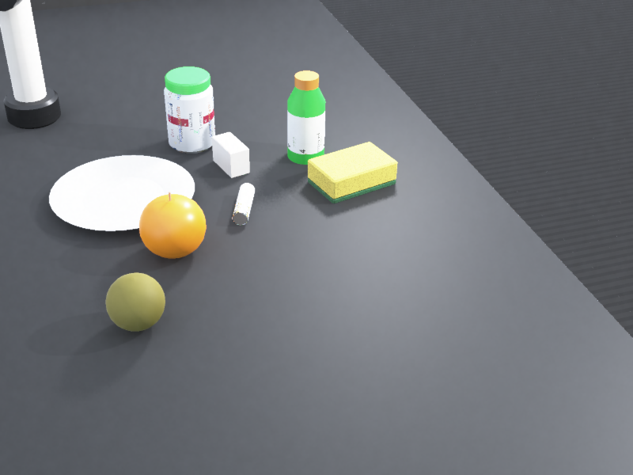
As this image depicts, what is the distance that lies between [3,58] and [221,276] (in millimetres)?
693

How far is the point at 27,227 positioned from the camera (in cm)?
98.3

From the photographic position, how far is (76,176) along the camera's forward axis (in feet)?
3.460

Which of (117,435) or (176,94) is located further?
(176,94)

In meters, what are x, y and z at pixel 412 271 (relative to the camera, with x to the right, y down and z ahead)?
(0.104, 0.036, 0.927)

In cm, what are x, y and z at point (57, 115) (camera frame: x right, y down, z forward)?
(-36.2, -17.0, 119.3)

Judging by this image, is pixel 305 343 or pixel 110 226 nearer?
pixel 305 343

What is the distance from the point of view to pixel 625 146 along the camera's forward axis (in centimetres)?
293.3

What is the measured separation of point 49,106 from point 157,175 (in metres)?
0.223

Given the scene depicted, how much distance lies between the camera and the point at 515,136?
2.980 m

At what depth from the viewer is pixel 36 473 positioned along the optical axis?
0.695m

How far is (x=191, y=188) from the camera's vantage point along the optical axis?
103.3cm

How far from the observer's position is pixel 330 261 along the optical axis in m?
0.939

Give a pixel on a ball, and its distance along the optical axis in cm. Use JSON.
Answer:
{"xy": [135, 302], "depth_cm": 80.4}

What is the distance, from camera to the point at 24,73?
114.4 cm

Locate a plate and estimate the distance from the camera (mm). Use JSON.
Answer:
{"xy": [116, 191], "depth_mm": 1043}

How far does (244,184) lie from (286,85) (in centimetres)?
32.4

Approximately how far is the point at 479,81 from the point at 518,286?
2.563 m

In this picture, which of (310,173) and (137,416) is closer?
(137,416)
